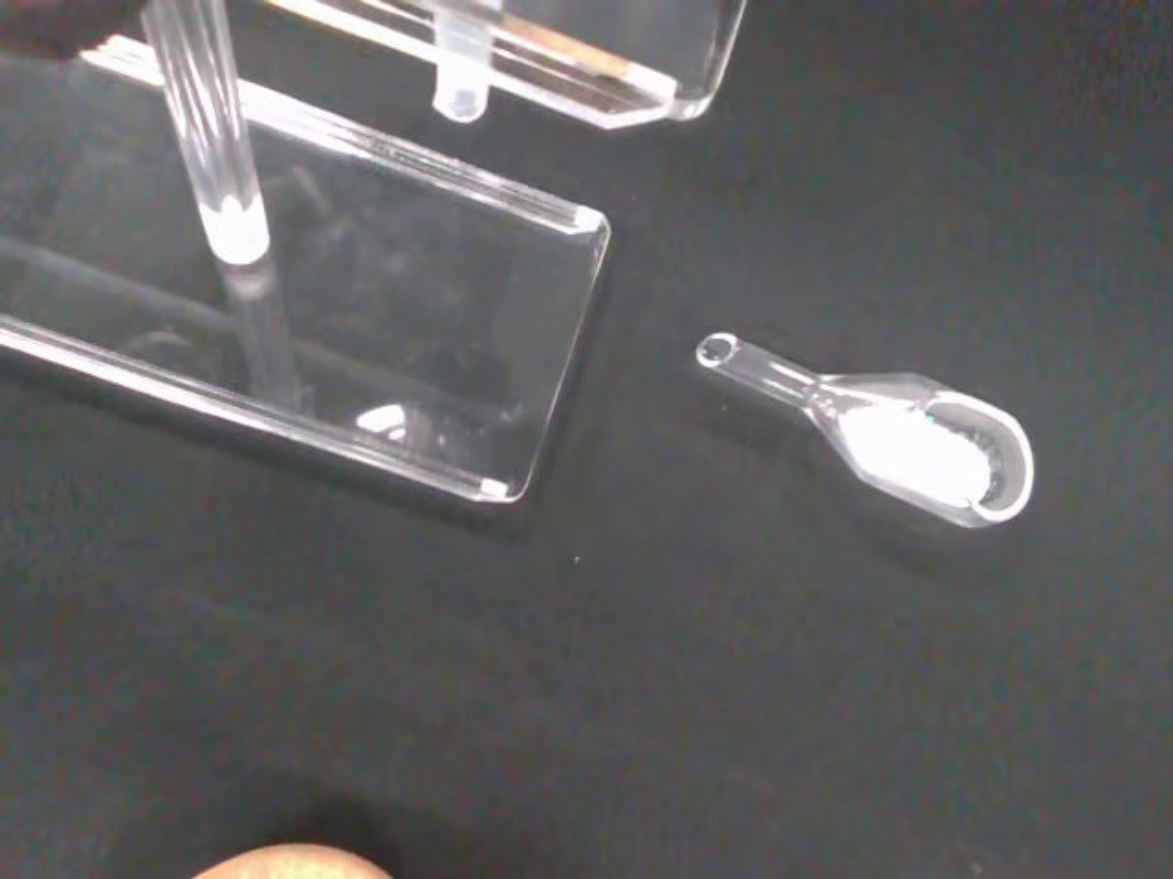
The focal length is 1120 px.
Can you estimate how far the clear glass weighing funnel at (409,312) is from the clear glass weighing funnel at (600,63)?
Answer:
7.3 in
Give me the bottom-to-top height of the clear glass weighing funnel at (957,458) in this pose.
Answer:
0.7 in
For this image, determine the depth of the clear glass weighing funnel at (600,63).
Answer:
6.0 in
